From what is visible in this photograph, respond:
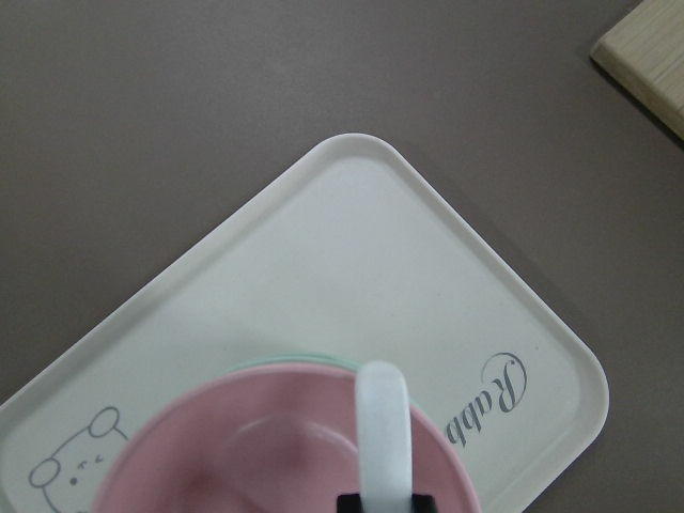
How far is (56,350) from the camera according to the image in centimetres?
28.6

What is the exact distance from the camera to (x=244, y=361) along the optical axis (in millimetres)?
281

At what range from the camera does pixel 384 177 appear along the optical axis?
0.300m

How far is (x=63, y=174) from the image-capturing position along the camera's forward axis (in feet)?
1.014

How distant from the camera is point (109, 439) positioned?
27.4 cm

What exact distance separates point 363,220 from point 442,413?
0.118 metres

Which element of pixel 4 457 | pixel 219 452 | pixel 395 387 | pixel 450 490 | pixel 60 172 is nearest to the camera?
pixel 395 387

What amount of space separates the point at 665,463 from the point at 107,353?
0.313 metres

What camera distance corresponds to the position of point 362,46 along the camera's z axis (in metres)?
0.322

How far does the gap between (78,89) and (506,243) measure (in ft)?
0.945

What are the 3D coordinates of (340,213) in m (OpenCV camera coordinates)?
(-0.002, -0.025, 0.297)

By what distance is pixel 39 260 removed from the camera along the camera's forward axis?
298 mm

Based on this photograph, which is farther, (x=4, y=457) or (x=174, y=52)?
(x=174, y=52)

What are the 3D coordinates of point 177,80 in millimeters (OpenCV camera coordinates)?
(-107, -113, 320)

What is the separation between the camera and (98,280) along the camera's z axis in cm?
29.4

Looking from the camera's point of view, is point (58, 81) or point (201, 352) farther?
point (58, 81)

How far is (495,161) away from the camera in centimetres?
30.2

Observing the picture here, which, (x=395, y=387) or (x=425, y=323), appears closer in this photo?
(x=395, y=387)

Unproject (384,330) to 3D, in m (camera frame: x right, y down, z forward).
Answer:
(0.023, 0.043, 0.282)

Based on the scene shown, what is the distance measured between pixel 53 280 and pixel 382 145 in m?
0.212

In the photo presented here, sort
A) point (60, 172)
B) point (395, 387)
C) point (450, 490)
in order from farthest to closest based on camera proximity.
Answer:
point (60, 172) > point (450, 490) > point (395, 387)

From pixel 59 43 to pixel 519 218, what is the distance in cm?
32.0

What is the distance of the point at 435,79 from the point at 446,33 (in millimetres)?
34
